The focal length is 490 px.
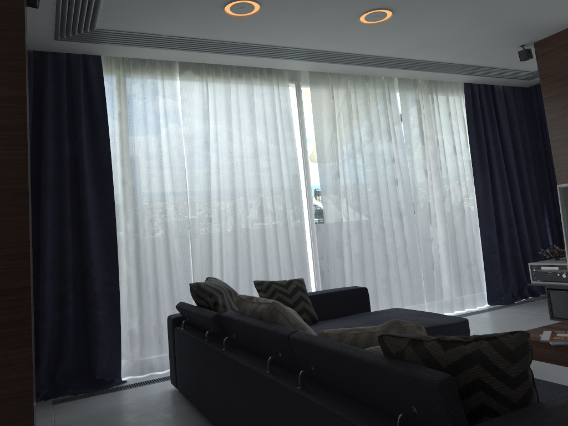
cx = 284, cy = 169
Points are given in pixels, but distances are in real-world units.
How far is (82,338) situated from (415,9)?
349 cm

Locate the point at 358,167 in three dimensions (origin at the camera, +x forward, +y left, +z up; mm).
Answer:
(4982, -759, 15)

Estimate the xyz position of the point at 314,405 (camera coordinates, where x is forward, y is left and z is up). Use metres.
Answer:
(1.59, -0.10, -0.77)

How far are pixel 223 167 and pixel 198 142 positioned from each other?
318 mm

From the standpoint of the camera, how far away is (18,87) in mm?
2194

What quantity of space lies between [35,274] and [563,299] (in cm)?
438

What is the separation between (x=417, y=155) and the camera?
5329 millimetres

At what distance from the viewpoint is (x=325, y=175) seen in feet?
15.6

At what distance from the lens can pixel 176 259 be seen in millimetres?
4085

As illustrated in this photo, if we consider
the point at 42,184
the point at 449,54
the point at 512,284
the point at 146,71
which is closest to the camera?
the point at 42,184

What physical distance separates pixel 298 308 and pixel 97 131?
82.1 inches

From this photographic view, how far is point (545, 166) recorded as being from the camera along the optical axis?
19.8 feet

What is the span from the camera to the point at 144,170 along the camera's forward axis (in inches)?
161

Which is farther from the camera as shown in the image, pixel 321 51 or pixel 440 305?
pixel 440 305

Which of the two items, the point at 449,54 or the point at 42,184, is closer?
the point at 42,184

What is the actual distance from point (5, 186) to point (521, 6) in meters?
3.70

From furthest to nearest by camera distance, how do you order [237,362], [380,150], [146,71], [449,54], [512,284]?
1. [512,284]
2. [380,150]
3. [449,54]
4. [146,71]
5. [237,362]

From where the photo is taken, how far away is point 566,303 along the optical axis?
4325mm

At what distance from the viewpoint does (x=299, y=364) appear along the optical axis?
1.88 meters

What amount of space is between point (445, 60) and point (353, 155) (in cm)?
131

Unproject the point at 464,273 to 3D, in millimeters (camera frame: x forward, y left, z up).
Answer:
(5366, -1977, -1144)

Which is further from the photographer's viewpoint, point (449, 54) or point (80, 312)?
point (449, 54)

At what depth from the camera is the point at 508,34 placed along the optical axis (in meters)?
4.33
